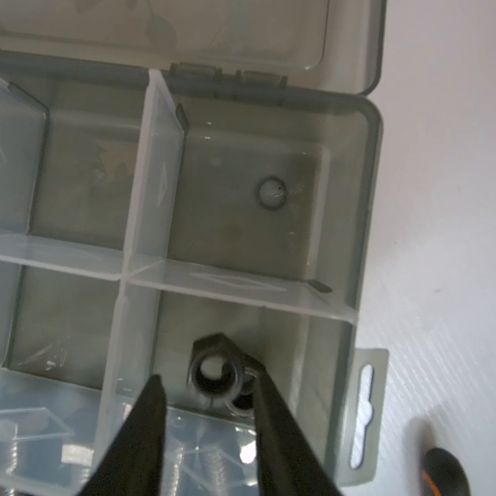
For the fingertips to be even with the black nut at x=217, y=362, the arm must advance 0.036 meters.
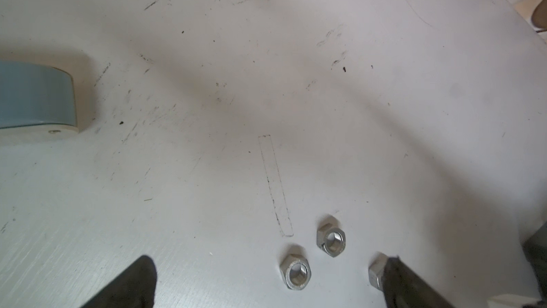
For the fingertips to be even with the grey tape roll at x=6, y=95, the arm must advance 0.064 meters.
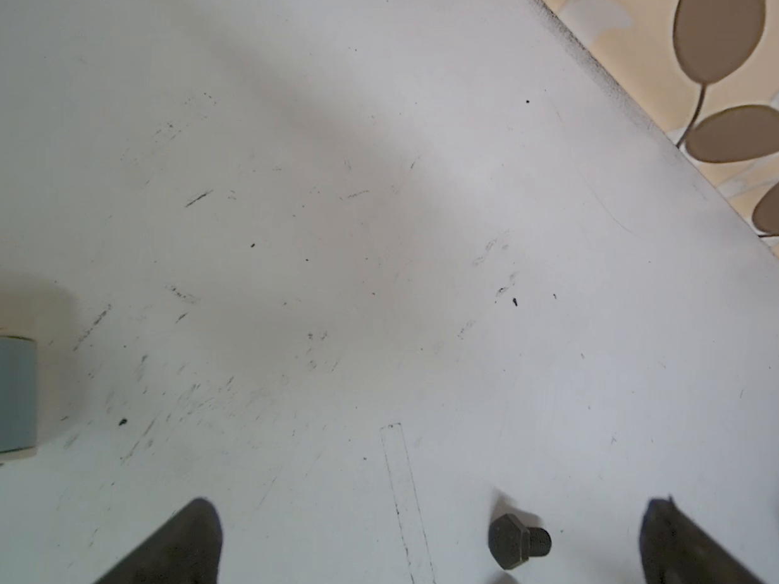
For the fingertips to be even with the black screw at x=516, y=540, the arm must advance 0.079 meters.
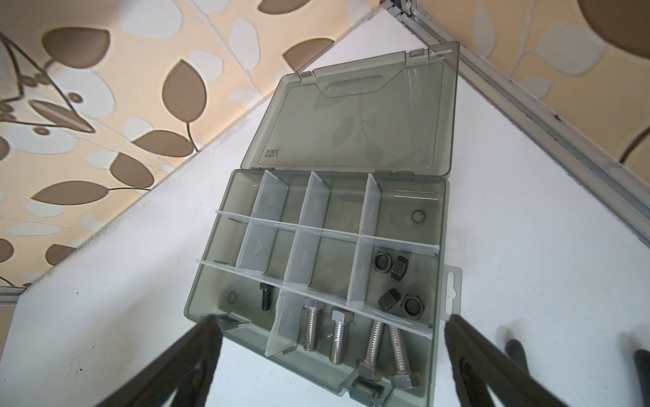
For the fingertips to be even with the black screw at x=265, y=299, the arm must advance 0.146 meters.
